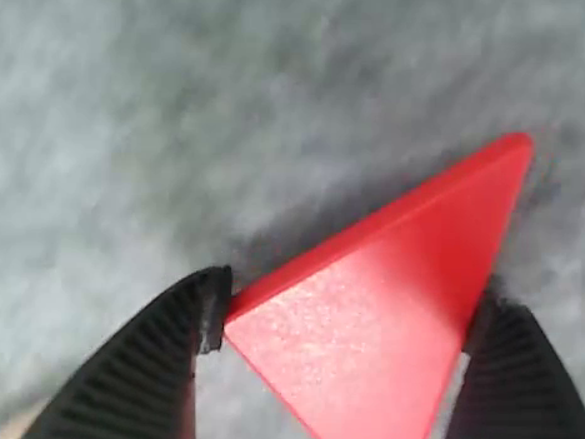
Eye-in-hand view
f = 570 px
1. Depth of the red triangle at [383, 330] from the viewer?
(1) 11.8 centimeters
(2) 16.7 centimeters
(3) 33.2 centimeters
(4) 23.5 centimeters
1
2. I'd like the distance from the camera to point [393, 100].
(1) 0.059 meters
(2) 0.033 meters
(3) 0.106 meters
3
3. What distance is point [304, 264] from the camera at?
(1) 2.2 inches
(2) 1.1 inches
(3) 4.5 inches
3
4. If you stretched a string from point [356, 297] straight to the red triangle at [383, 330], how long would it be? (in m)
0.010 meters
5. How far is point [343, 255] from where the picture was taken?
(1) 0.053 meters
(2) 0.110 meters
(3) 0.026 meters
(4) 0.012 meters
2
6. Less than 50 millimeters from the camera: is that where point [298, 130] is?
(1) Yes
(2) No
2
